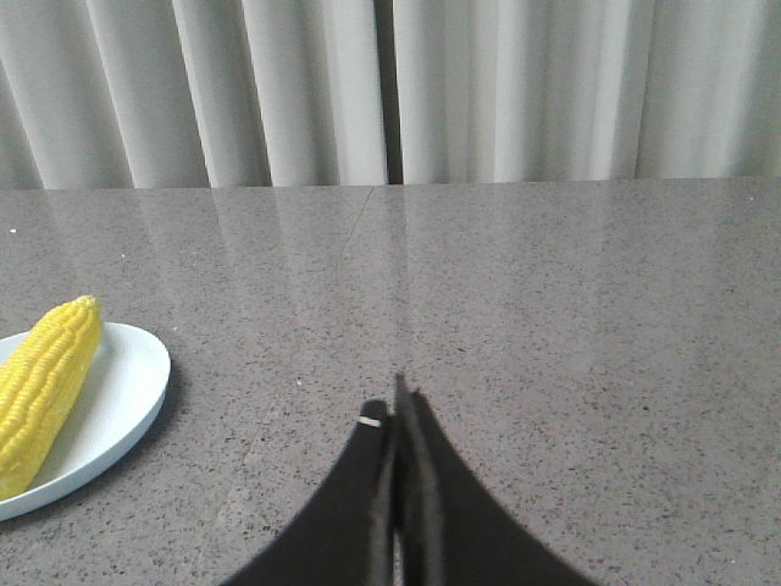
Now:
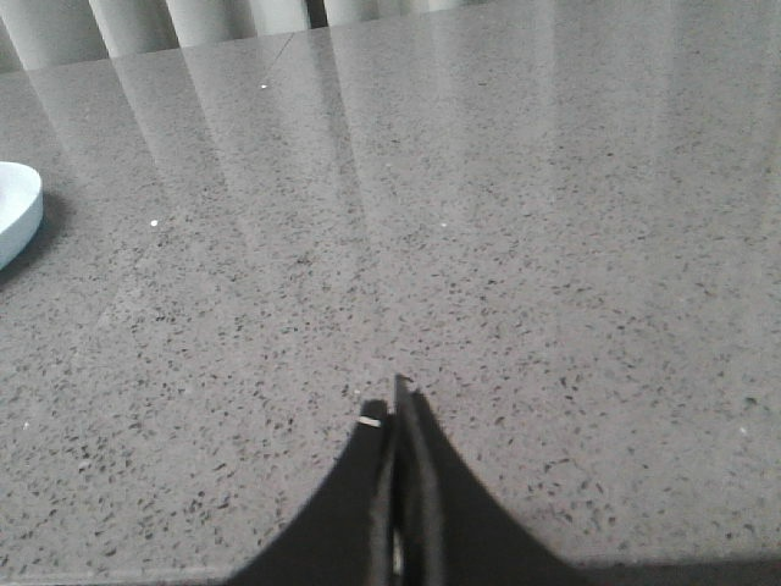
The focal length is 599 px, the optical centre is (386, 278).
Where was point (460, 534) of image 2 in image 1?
on the gripper
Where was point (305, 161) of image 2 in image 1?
[383, 360]
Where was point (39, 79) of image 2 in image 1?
[148, 203]
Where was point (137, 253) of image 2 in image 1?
[244, 445]
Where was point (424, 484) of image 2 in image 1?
on the gripper
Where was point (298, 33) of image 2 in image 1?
[377, 188]
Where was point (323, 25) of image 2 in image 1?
[399, 182]
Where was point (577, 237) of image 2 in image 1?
[612, 505]
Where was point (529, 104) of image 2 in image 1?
[578, 327]
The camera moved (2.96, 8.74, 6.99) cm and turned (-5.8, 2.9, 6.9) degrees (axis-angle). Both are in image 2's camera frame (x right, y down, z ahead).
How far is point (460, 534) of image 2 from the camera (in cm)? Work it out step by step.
In image 1: it moves with the camera, so can't triangulate
Depth by eye ≈ 7.0 cm
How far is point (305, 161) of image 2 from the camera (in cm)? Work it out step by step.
In image 1: (383, 360)
Lens distortion: small
With the camera's turn undone = (383, 360) rotated by (5.8, -2.9, -6.9) degrees = (359, 301)
Shift in y = 301 − 161 = 140 px
Pixels from centre = 301 − 278 = 23 px
Depth = (focal length × move down − pixels from centre × move ahead) ÷ shift = (599 × 8.74 − 23 × 6.99) ÷ 140 = (5235.26 − 160.77) ÷ 140 = 5074.49 ÷ 140 = 36.2 cm
